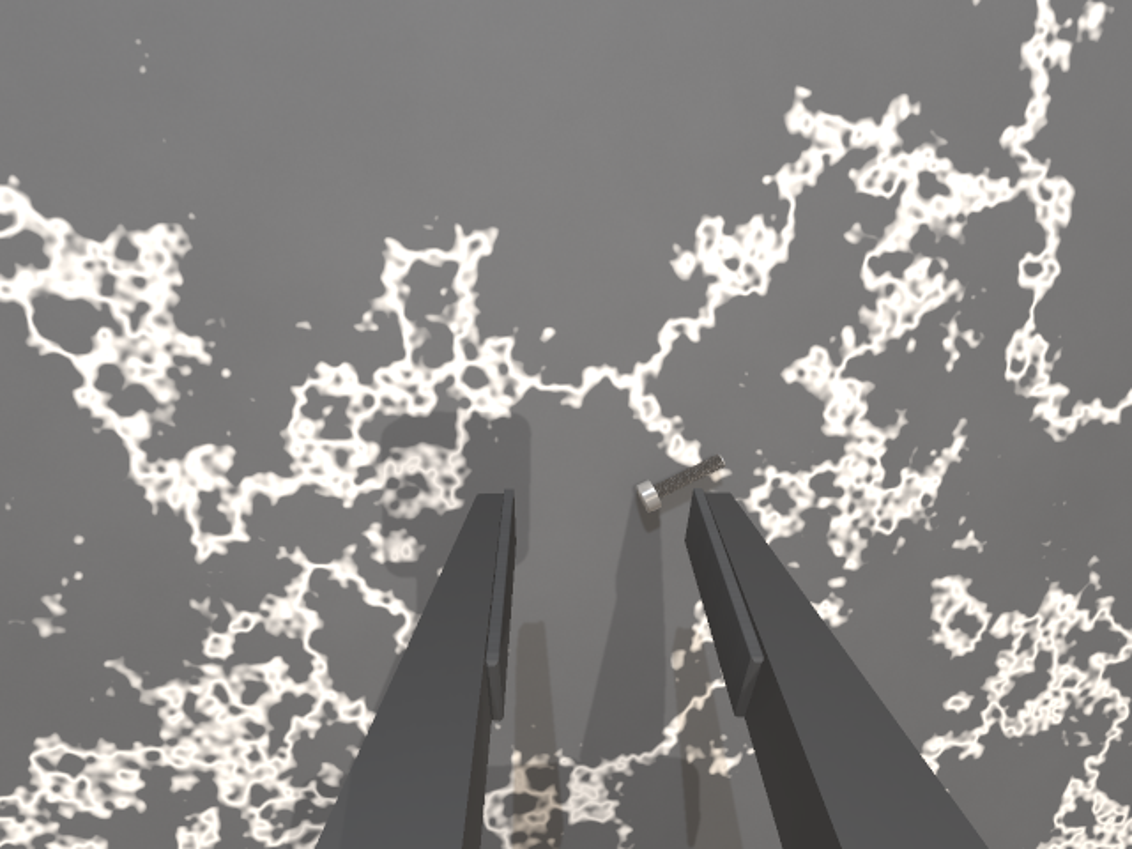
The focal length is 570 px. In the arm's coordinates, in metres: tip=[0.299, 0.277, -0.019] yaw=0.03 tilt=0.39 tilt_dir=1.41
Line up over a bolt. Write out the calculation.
Bolt: at (676, 481)
Spot straight below the gripper: (579, 469)
Gap right in the image ≈ 0.025 m
Gap up in the image ≈ -0.003 m
Image right, in the arm's axes = (cos(yaw), sin(yaw)) = (cos(0.03), sin(0.03)) = (1.000, 0.030)
Image up, in the arm's axes = (-sin(yaw), cos(yaw)) = (-0.030, 1.000)
Move = gap right * image right + gap up * image up = 0.025 * (1.000, 0.030) + (-0.003) * (-0.030, 1.000) = (0.025, -0.002) m
Target = tip + move = (0.299, 0.277) + (0.025, -0.002) = (0.324, 0.275) m
Length of the move = sqrt(0.025^2 + (-0.002)^2) = 0.025 m
Lined up already (within 0.02 m)? 0.025 >= 0.02, so no
